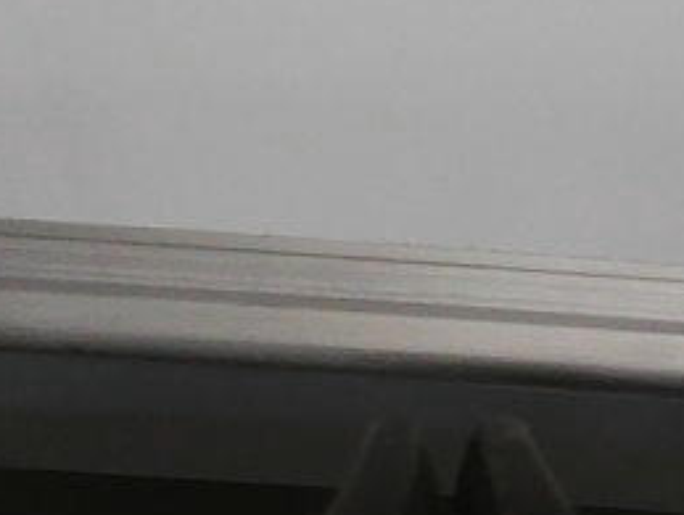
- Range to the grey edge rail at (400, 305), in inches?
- The depth is 8 in.
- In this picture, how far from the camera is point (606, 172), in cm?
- Maybe 21 cm.
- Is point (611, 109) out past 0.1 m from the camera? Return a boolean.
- true
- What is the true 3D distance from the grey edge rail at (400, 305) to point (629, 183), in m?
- Roughly 0.04 m in a straight line.
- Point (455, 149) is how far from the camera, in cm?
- The depth is 21 cm.
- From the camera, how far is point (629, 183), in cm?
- Looks like 21 cm.
